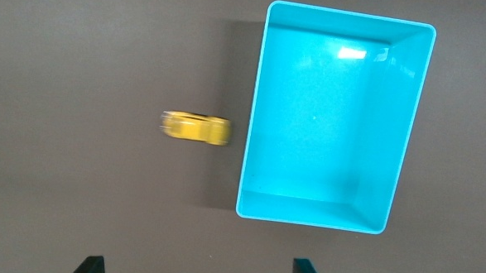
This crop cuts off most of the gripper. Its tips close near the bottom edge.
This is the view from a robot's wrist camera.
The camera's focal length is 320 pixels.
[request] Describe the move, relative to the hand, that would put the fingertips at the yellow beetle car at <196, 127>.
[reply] 30mm to the left, 52mm up, 391mm forward.
